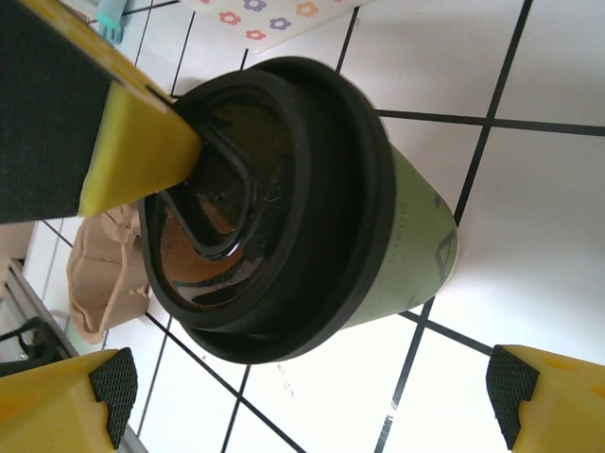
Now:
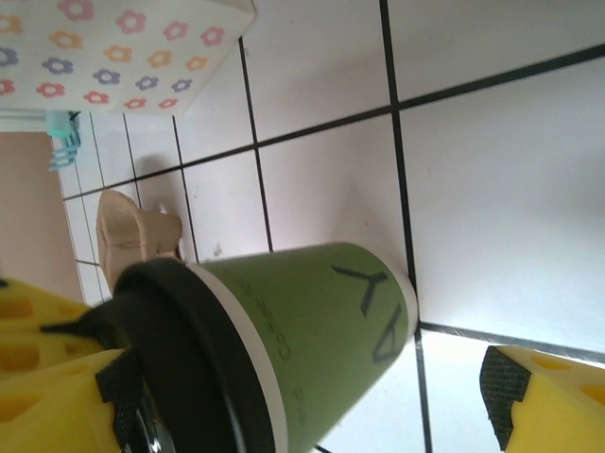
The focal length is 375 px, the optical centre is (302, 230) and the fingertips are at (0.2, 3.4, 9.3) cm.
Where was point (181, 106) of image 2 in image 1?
[263, 43]
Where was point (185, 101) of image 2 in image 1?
[271, 41]
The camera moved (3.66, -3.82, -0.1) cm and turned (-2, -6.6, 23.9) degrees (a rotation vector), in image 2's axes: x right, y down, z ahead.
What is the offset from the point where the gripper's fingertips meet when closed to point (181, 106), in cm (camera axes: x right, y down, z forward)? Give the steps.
Same point in image 1: (263, 43)
Lens distortion: small
Corrected for the turn = (263, 43) rotated by (2, 6.6, -23.9) degrees = (230, 53)
Parallax in y = 53 - 106 = -53 px
Pixels from centre = 53 - 230 = -177 px
Depth = (focal length · move down - pixels from centre · move ahead) / parallax = (375 · (-3.82) - (-177) · (-0.1)) / (-53) = (-1432.5 - 17.7) / (-53) = -1450.2 / (-53) = 27.4 cm
Right of the camera ≈ -8.9 cm
Down from the camera ≈ -9.2 cm
Offset = (right, down, depth) - fingertips = (-8.9, -9.2, 27.4) - (0.2, 3.4, 9.3) = (-9.1, -12.6, 18.1) cm
Would closing now pinch that exact spot? no
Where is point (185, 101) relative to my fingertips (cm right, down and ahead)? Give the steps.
Same point in image 1: (271, 41)
Lens distortion: small
Corrected for the turn = (271, 41) rotated by (2, 6.6, -23.9) degrees = (236, 48)
Parallax in y = 48 - 101 = -53 px
Pixels from centre = 48 - 230 = -182 px
Depth = (focal length · move down - pixels from centre · move ahead) / parallax = (375 · (-3.82) - (-182) · (-0.1)) / (-53) = (-1432.5 - 18.2) / (-53) = -1450.7 / (-53) = 27.4 cm
Right of the camera = (x - centre x) · depth / focal length = (185 - 302) · 27.4 / 375 = -8.5 cm
Down from the camera = (y - centre y) · depth / focal length = (101 - 230) · 27.4 / 375 = -9.4 cm
Offset = (right, down, depth) - fingertips = (-8.5, -9.4, 27.4) - (0.2, 3.4, 9.3) = (-8.7, -12.8, 18.1) cm
Would closing now pinch that exact spot? no
